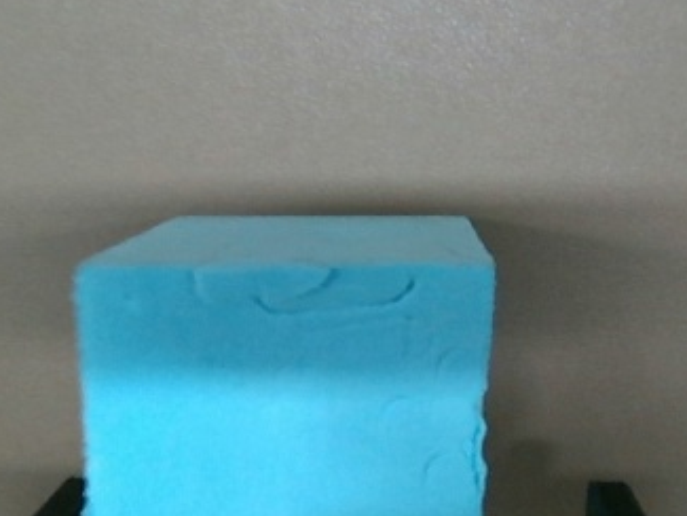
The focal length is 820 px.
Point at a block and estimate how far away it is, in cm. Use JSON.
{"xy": [284, 371], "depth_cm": 11.6}
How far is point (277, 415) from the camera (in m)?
0.117
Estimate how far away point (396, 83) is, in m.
0.168
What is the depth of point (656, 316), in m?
0.173
